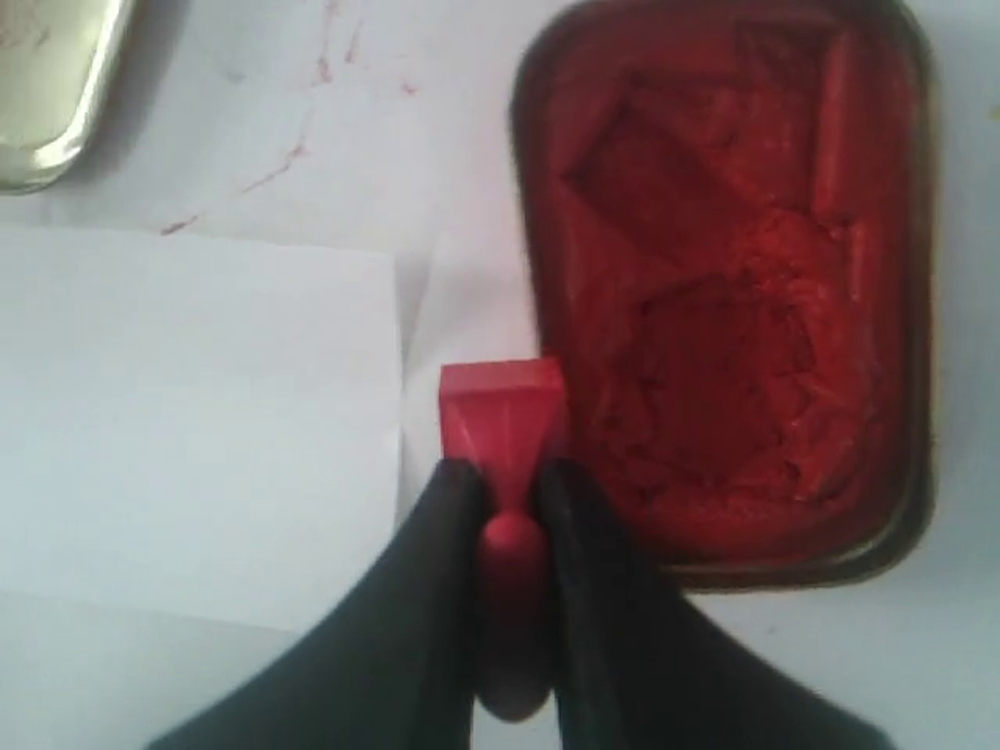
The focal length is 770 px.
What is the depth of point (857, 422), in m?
0.174
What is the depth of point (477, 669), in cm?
10.4
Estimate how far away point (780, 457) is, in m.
0.180
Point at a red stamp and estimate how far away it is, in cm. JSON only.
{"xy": [500, 410], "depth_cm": 11.3}
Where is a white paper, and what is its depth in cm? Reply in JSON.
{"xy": [189, 407], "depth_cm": 20.0}
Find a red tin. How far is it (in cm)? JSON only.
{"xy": [719, 299], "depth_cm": 17.2}
